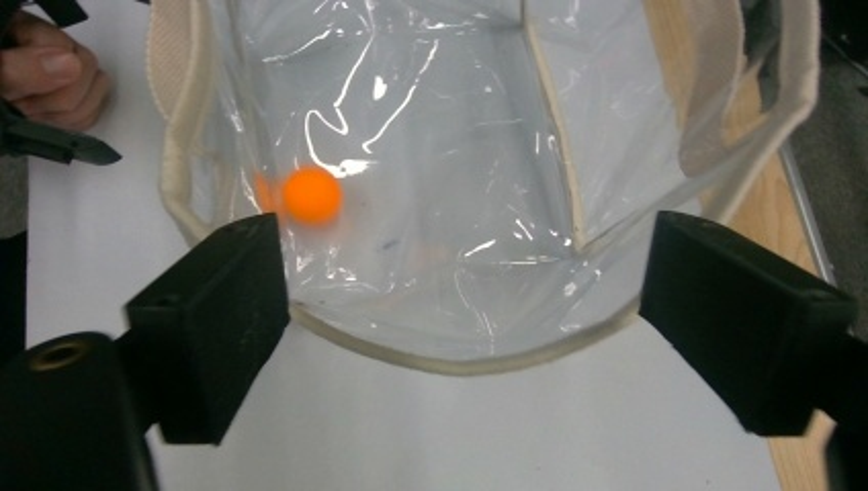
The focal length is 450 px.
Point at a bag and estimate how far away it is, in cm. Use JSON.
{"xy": [514, 123], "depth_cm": 35.2}
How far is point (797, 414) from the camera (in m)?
0.074
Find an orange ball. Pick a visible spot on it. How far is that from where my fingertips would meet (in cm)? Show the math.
Where the fingertips would meet: pixel (468, 271), depth ≈ 11.2 cm
Orange ball: pixel (312, 189), depth ≈ 29.4 cm
Ahead = object depth - fingertip depth = 29.4 - 11.2 = 18.2 cm
Right of the fingertips ≈ -8.9 cm
Down from the fingertips ≈ -4.3 cm
Distance = √(ahead² + right² + down²) = √(18.2² + (-8.9)² + (-4.3)²) = 20.7 cm
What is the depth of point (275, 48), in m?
0.357
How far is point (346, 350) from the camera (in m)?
0.310
